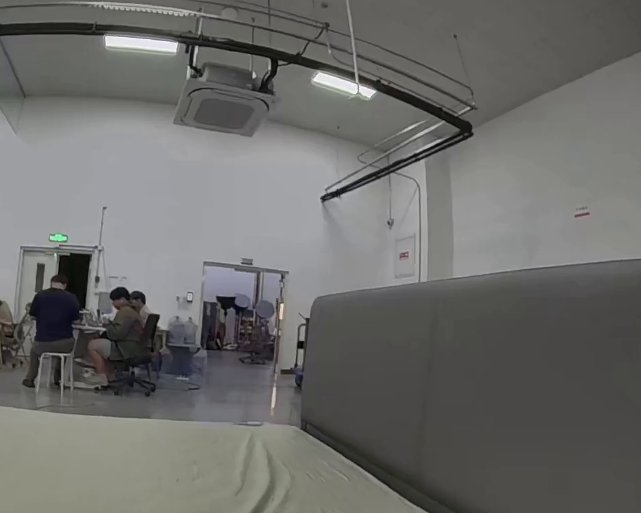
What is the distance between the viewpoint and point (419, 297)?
37.89 inches

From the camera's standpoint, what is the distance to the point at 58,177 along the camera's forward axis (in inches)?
242.53

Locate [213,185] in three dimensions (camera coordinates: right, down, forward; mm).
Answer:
(-2065, -1455, 7584)

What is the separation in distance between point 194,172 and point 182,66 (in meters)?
2.126

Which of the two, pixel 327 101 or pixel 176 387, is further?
pixel 327 101

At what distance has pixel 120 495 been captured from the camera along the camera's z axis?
1.940ft

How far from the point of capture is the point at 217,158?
772.4 centimetres

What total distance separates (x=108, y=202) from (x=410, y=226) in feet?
20.378

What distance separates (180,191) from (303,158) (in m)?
2.847

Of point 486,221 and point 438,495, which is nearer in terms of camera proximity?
point 438,495

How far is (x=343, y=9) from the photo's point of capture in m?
5.145

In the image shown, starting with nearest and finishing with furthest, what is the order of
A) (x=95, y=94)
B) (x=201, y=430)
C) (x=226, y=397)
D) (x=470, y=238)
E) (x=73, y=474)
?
(x=73, y=474)
(x=201, y=430)
(x=226, y=397)
(x=95, y=94)
(x=470, y=238)

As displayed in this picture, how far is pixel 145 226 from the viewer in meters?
6.828

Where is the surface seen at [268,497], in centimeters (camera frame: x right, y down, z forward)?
(-8.6, 51.1, 72.4)

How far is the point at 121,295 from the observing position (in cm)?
411.6

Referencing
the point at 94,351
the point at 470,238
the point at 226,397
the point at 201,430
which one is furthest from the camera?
the point at 470,238

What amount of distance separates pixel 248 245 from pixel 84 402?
16.382 feet

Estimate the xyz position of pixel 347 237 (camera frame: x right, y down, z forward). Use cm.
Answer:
(61.3, -41.9, 885.0)

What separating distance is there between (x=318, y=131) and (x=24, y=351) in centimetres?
752.5

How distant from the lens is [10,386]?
122.69 inches

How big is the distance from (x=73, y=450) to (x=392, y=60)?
670.3 cm

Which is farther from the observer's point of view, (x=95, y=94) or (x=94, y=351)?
(x=95, y=94)

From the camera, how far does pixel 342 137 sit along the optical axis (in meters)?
9.049
